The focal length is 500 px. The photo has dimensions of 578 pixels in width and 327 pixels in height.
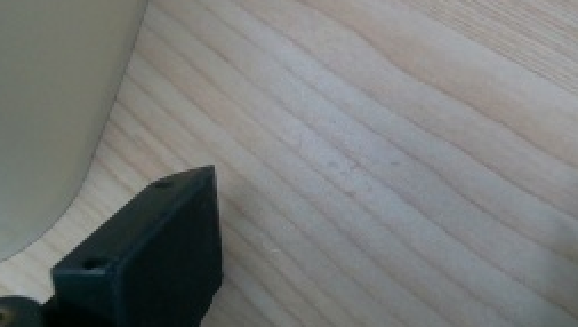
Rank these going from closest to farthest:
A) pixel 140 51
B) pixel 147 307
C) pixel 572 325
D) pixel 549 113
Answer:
pixel 147 307
pixel 572 325
pixel 549 113
pixel 140 51

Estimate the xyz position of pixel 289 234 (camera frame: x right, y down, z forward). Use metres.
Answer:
(0.000, 0.016, 0.110)

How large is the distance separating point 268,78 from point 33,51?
2.01 inches

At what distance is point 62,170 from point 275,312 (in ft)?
0.196

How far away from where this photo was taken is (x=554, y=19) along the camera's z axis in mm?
128

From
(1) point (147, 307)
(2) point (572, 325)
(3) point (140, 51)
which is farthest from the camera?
(3) point (140, 51)

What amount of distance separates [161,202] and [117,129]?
0.182 feet

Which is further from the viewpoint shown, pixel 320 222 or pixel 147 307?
pixel 320 222

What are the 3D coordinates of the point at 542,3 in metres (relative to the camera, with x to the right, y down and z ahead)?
(0.071, -0.045, 0.131)

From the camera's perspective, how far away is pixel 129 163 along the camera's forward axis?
0.406 feet

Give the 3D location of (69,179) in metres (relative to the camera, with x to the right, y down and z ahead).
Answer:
(-0.050, 0.004, 0.124)

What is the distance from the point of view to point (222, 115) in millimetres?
127

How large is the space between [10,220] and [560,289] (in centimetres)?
11.9

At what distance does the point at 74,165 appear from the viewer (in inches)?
4.88

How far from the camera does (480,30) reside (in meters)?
0.129

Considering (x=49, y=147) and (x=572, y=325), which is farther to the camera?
(x=49, y=147)

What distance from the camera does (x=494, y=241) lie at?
0.101m

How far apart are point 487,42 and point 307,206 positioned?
0.066 metres

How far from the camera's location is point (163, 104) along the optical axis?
0.132 m

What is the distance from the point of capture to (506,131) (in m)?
0.113

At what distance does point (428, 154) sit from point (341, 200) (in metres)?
0.023

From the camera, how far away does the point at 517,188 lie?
0.348ft

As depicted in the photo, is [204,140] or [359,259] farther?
[204,140]
